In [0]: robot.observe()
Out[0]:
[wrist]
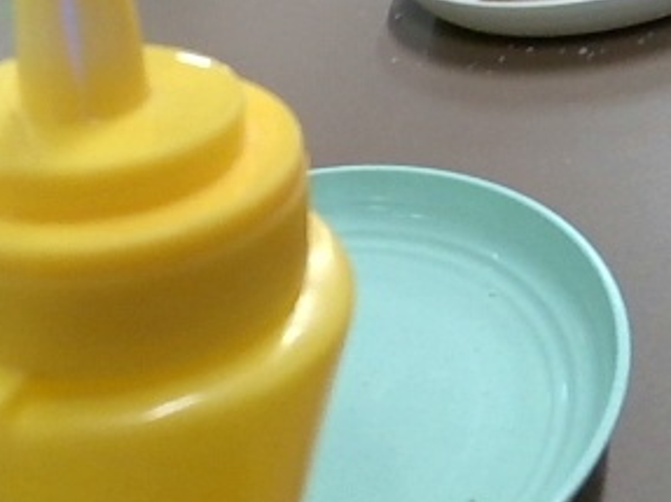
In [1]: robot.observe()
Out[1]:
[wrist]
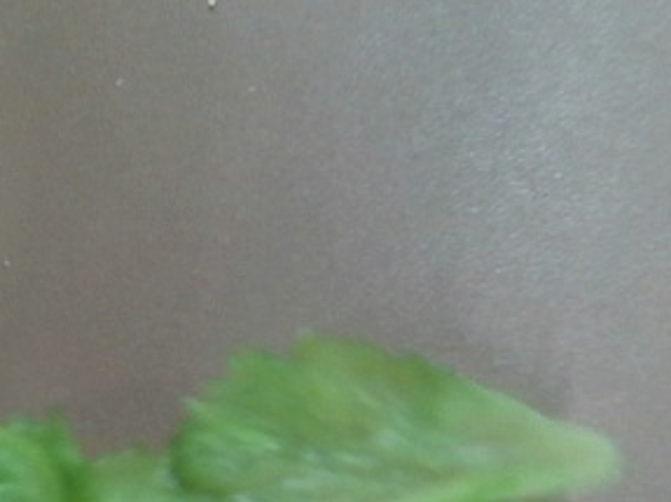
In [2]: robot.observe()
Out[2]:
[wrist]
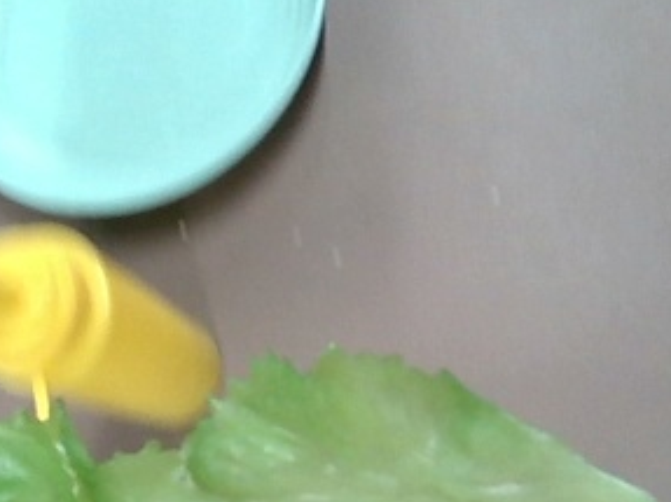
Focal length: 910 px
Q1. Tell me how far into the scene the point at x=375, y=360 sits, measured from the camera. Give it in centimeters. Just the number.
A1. 19.1

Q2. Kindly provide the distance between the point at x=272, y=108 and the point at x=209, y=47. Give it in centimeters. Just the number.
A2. 5.2

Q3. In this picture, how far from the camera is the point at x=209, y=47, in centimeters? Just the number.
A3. 42.7

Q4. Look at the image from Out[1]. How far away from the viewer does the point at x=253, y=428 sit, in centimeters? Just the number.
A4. 16.4

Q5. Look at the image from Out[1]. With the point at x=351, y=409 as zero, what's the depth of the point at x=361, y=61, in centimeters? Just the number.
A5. 2.8

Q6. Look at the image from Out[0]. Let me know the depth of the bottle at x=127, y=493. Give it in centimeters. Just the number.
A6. 7.8

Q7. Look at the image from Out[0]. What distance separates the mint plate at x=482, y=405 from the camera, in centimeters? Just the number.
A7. 26.1

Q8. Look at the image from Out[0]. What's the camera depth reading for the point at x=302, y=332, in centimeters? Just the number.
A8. 8.5

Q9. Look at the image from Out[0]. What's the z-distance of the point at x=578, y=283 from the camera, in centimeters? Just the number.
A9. 27.7

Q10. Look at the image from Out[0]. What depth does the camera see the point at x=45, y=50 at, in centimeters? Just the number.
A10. 7.6

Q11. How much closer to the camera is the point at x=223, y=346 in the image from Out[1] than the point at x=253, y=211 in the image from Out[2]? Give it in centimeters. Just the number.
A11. 23.1

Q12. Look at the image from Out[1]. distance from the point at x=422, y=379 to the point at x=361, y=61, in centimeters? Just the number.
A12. 6.8

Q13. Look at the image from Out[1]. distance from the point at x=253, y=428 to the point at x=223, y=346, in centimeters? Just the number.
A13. 2.1

